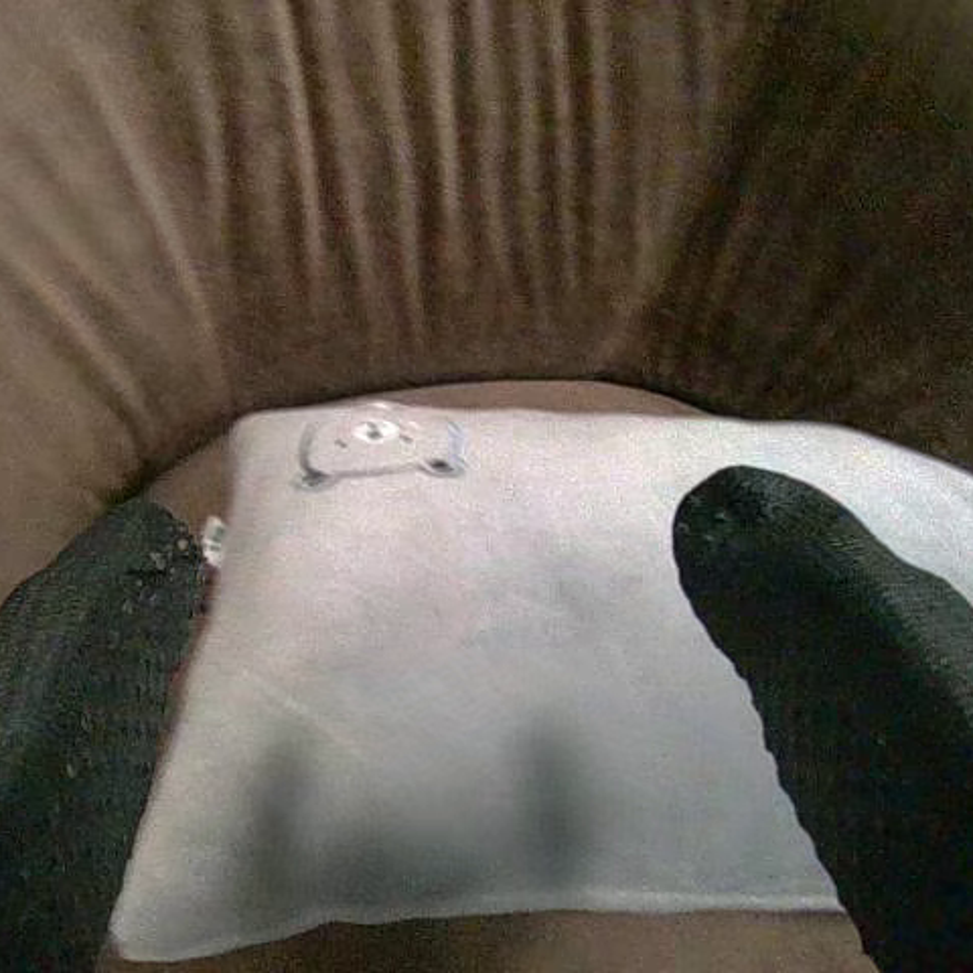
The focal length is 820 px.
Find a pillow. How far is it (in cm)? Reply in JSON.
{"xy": [467, 704], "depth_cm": 26.6}
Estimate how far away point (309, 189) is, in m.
0.479
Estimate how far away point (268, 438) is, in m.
0.374
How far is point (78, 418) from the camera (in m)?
0.393
